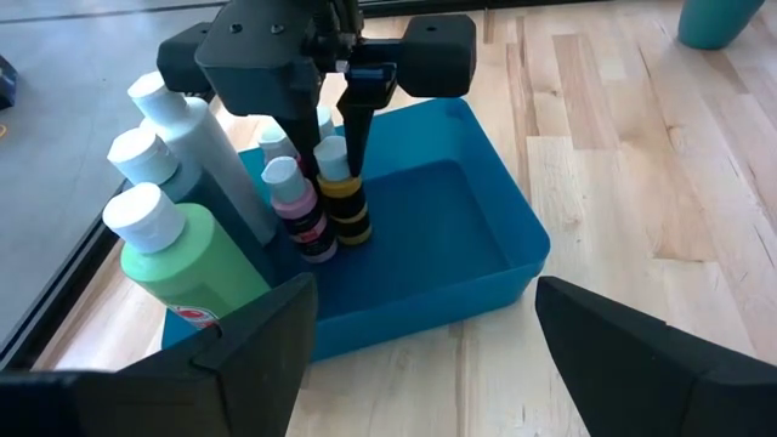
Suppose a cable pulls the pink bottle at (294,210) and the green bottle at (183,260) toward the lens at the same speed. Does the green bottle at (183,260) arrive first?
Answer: Yes.
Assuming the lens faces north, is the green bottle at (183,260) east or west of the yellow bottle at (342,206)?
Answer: West.
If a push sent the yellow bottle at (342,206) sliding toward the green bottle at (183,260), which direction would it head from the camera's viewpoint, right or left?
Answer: Left.
